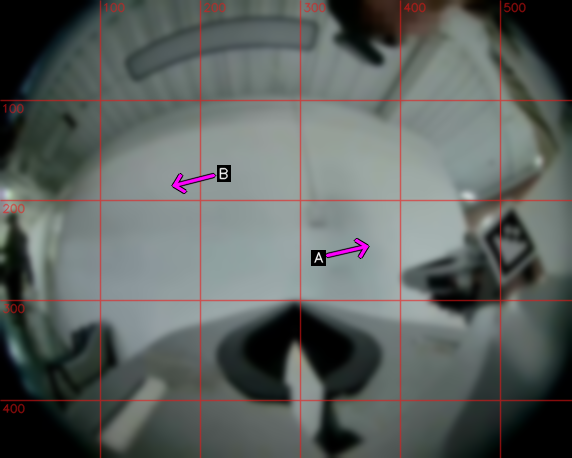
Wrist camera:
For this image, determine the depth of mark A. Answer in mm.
617
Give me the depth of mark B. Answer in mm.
596
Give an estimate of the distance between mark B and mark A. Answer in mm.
1068
